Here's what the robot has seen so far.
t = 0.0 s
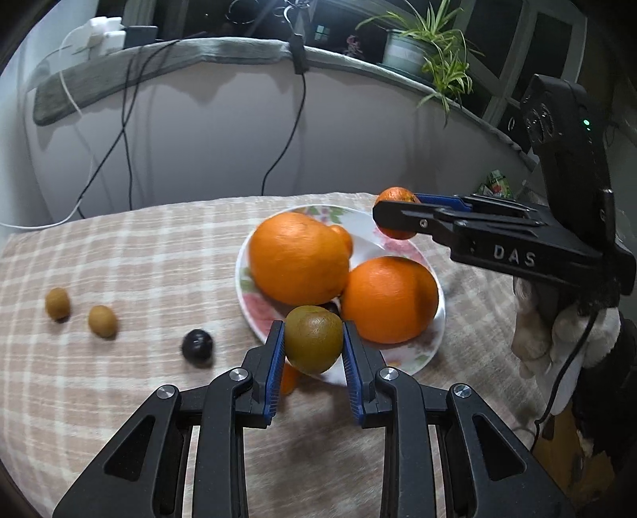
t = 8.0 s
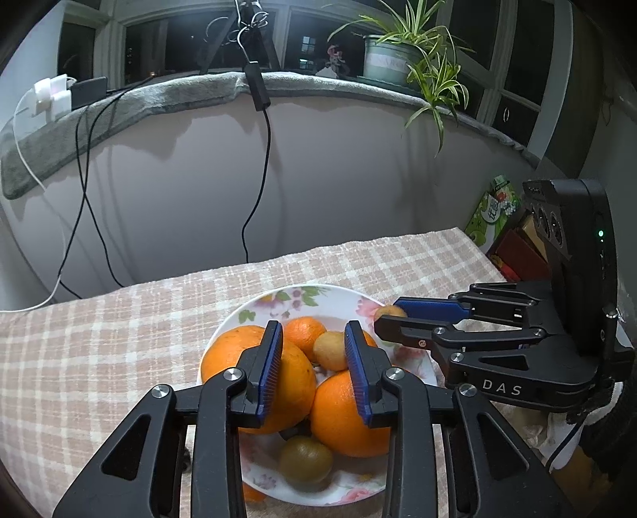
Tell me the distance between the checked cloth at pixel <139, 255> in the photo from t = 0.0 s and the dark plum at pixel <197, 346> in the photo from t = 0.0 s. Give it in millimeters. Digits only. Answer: 122
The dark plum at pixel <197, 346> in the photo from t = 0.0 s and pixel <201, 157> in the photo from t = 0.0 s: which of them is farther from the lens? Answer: pixel <201, 157> in the photo from t = 0.0 s
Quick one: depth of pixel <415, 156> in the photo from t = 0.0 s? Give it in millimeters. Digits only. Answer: 511
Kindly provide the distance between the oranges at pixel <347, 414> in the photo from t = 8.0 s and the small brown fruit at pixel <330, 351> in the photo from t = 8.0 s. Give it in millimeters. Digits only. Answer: 44
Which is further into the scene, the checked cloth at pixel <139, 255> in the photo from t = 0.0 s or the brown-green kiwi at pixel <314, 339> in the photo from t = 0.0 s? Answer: checked cloth
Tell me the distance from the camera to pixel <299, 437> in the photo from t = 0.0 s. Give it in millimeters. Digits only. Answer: 128
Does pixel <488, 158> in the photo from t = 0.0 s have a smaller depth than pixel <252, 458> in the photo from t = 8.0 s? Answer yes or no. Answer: No
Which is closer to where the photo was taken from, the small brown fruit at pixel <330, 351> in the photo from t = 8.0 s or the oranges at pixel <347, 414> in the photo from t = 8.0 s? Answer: oranges
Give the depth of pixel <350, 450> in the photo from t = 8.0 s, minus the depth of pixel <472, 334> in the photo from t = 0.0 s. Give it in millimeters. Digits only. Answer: -101
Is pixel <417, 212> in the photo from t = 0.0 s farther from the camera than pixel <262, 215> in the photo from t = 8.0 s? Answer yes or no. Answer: No
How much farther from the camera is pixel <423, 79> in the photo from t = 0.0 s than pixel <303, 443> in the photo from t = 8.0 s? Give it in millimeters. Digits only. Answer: 262
